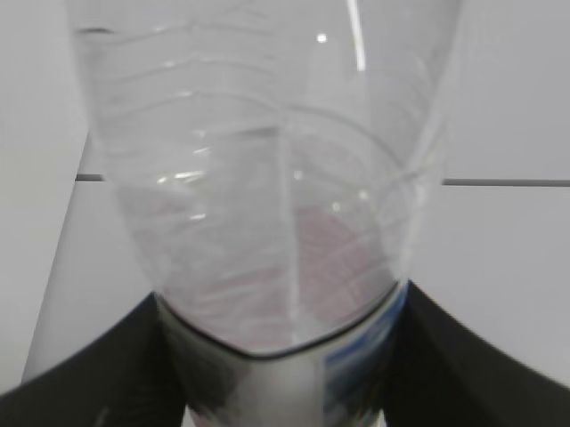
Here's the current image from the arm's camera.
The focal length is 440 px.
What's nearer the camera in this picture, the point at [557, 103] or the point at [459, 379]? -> The point at [459, 379].
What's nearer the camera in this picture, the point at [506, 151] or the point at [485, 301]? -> The point at [485, 301].
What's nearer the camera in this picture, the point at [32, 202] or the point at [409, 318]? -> The point at [409, 318].
